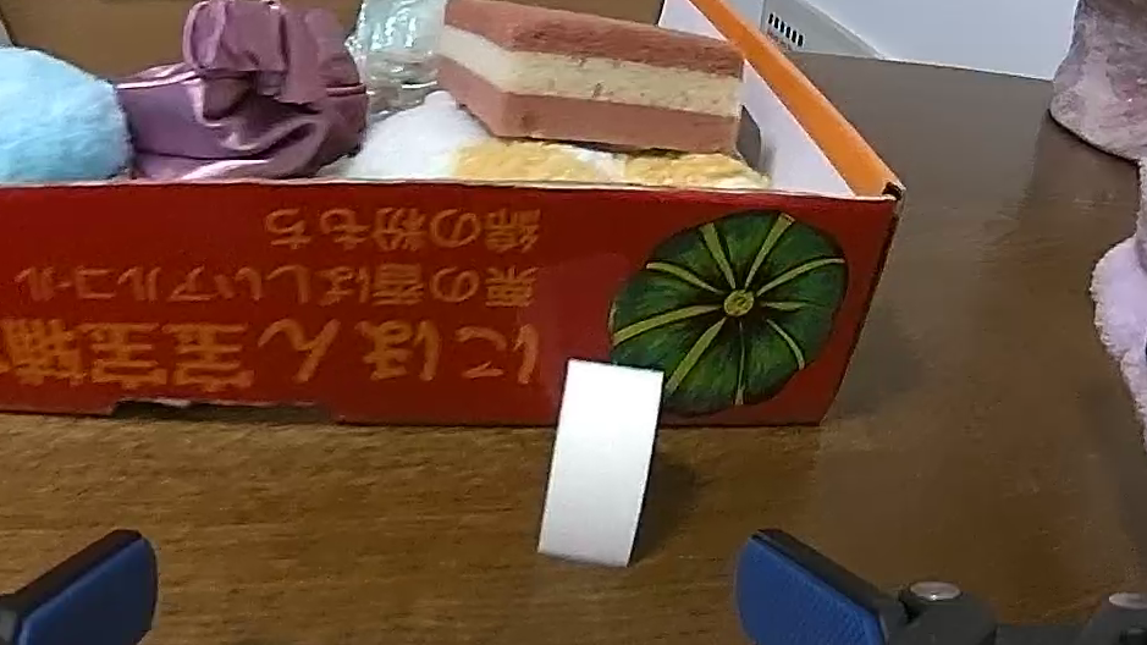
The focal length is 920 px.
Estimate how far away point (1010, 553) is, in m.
0.193
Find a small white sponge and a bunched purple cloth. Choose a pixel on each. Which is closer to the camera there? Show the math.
Small white sponge: at (602, 461), depth ≈ 18.6 cm
Bunched purple cloth: at (246, 100), depth ≈ 26.1 cm
Compare the depths: 18.6 < 26.1
Closer: small white sponge
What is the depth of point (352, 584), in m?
0.188
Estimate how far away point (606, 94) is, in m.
0.232
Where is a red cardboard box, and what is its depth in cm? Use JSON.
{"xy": [282, 292], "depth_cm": 20.3}
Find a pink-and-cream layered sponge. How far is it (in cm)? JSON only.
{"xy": [583, 83], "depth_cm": 23.0}
